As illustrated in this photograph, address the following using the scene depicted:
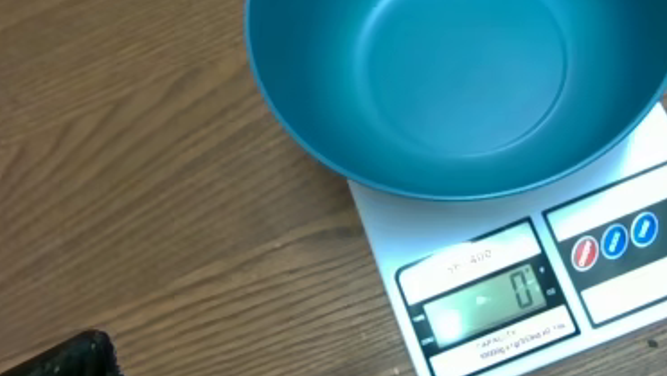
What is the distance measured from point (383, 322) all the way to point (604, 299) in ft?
0.34

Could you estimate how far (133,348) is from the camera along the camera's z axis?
0.32m

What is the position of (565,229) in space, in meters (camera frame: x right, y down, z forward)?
(0.106, 0.019, 0.257)

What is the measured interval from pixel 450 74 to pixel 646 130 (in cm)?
9.6

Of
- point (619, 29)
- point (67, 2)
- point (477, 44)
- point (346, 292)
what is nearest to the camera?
point (619, 29)

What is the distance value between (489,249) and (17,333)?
10.11 inches

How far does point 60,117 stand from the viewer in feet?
1.23

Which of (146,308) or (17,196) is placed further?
(17,196)

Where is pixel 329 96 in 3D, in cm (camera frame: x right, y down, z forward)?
(-0.1, -4.2, 27.1)

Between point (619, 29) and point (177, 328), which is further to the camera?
point (177, 328)

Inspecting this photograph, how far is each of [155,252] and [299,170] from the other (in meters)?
0.09

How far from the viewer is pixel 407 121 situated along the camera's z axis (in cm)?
27.5

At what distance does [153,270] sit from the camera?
0.33 meters

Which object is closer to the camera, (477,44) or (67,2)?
(477,44)

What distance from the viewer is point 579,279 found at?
0.826 feet

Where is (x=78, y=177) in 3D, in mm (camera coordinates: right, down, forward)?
(-146, -7, 359)

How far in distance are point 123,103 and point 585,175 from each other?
26.8 centimetres

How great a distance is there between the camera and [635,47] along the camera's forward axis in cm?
22.2

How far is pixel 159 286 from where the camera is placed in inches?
12.79

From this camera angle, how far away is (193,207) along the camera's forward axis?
33.3 cm

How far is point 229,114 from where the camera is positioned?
1.127 ft

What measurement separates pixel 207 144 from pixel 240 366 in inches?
4.81

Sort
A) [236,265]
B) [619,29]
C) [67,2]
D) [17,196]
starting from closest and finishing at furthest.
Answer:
[619,29] < [236,265] < [17,196] < [67,2]
